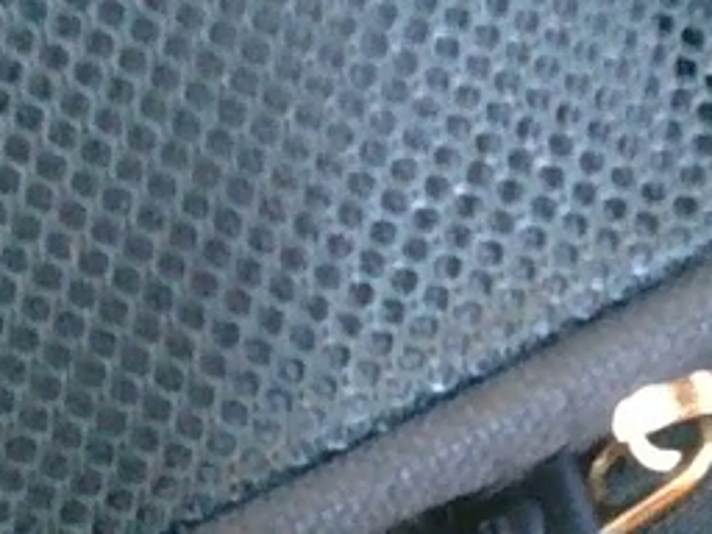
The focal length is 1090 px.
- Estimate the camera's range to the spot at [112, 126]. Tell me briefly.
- Close to 6.8 cm.
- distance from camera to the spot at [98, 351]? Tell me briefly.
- The depth is 6.9 cm.
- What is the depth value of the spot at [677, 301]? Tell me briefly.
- It's about 7.1 cm away.
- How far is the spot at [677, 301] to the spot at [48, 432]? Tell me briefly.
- Roughly 4.1 cm.
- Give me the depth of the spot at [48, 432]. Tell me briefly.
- About 6.8 cm from the camera.
